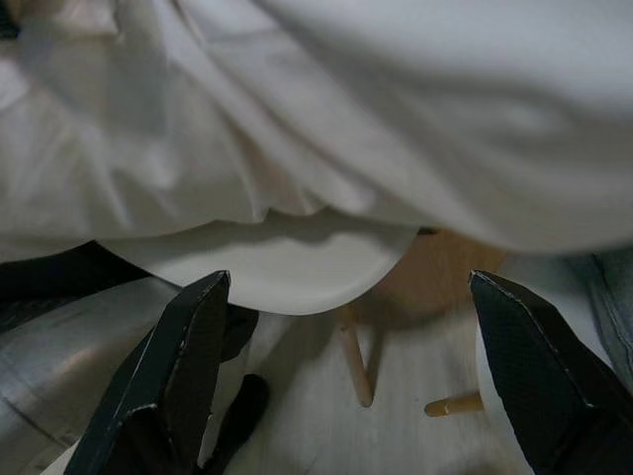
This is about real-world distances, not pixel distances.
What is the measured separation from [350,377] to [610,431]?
26.07 inches

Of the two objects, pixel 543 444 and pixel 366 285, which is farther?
pixel 366 285

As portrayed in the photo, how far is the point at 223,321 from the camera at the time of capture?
0.105 meters

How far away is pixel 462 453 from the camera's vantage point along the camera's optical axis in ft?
2.019

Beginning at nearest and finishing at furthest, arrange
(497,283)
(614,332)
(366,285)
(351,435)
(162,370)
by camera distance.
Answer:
1. (162,370)
2. (497,283)
3. (614,332)
4. (366,285)
5. (351,435)

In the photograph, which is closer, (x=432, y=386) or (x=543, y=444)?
(x=543, y=444)

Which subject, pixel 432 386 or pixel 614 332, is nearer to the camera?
pixel 614 332

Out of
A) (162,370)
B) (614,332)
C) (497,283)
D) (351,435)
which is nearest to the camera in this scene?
(162,370)

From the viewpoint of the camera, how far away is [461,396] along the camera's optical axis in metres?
0.662

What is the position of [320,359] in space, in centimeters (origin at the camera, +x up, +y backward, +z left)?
(-22.7, -72.0, -0.6)

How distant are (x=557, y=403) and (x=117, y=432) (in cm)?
7.6

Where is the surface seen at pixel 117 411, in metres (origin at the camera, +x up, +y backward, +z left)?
(-0.030, -0.067, 0.033)

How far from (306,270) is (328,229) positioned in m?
0.049

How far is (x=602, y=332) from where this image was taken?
277 millimetres

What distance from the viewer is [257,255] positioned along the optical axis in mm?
380

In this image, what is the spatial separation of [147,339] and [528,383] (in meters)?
0.078

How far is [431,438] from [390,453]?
6.9 centimetres

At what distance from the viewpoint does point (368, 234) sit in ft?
1.239

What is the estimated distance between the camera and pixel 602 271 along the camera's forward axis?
286 mm

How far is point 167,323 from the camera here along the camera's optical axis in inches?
3.31

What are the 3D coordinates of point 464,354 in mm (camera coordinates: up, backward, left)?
(-212, -700, -252)

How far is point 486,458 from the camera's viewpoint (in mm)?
609

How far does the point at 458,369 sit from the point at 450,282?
16.9cm
